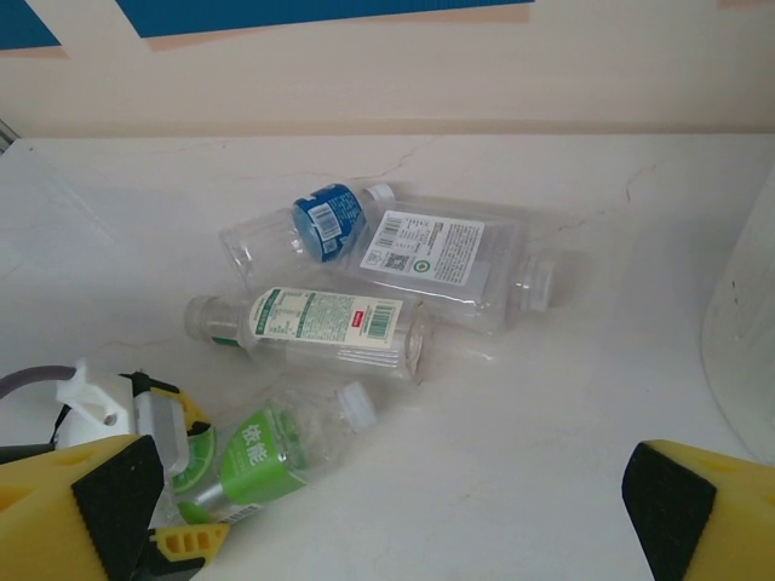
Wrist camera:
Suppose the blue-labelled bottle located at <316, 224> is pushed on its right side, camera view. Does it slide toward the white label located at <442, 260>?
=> no
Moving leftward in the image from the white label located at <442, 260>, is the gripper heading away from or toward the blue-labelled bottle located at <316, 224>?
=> toward
